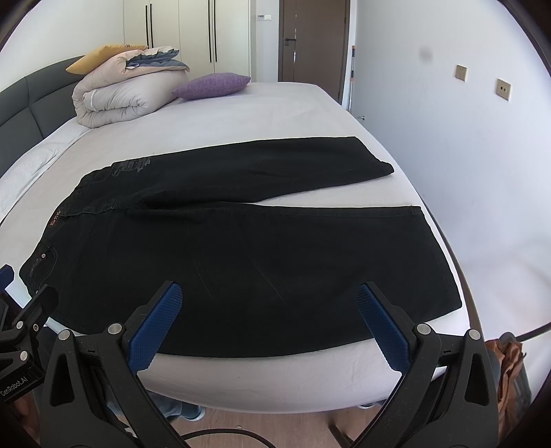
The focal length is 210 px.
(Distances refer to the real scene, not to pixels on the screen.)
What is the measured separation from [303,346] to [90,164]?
0.77 meters

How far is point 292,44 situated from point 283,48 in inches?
5.72

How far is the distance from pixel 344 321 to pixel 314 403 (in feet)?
0.30

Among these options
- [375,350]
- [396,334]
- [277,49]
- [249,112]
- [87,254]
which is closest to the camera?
[396,334]

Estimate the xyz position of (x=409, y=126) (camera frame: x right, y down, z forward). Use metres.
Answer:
(0.940, -0.640, 1.037)

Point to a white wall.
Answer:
[447, 144]

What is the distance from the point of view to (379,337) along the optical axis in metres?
0.08

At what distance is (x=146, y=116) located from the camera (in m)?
0.85

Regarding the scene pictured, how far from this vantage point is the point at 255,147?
0.44 meters

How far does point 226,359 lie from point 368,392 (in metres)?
0.15

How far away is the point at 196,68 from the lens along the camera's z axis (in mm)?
1988

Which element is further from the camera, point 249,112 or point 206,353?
point 249,112

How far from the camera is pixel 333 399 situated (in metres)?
0.14

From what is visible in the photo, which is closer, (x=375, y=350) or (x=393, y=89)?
(x=375, y=350)

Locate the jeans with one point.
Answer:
(258, 262)

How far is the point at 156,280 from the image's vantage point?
0.23 m

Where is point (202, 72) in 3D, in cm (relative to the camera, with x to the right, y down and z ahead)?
(-78.5, -188.9, 204.7)

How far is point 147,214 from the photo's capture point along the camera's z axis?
0.30 metres

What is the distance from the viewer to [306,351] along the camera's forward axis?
17.8 cm
